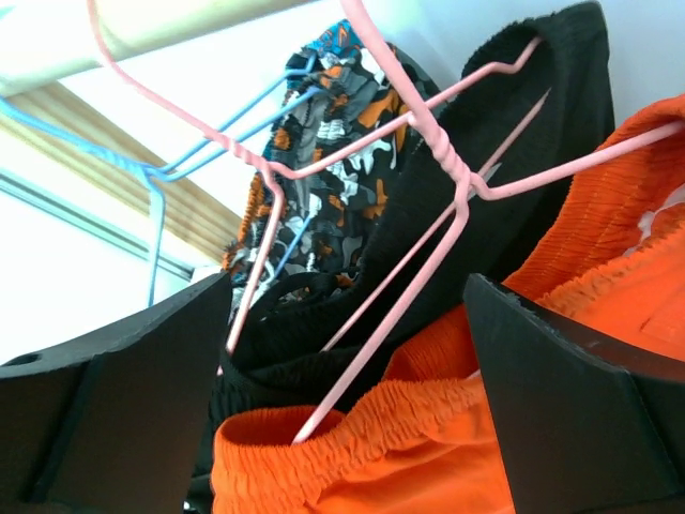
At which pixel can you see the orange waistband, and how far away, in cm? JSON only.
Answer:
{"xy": [429, 427], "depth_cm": 19.2}

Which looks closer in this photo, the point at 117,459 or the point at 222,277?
the point at 117,459

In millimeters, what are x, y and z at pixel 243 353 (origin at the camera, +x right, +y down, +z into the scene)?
(-60, 57, 254)

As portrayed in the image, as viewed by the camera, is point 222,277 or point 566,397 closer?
point 566,397

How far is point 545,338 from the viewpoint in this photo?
9.0 cm

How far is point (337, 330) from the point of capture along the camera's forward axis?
26.2 centimetres

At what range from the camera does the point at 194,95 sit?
458 mm

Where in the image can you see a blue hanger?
(181, 162)

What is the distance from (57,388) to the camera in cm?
6.4

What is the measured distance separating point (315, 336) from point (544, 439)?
0.178 metres

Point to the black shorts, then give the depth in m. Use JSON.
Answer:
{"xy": [398, 227], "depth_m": 0.261}

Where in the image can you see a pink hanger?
[429,272]

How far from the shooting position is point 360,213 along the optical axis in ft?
1.150

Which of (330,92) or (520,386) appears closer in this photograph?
(520,386)

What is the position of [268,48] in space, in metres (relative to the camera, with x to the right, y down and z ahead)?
(-0.072, -0.196, 0.401)

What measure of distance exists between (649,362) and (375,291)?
0.632 ft

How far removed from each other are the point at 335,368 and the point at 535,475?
15.2 cm

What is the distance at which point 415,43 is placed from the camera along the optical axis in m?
0.388

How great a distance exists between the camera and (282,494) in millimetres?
195

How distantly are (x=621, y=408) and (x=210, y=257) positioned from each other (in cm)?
34.3

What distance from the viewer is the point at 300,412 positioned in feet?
0.738
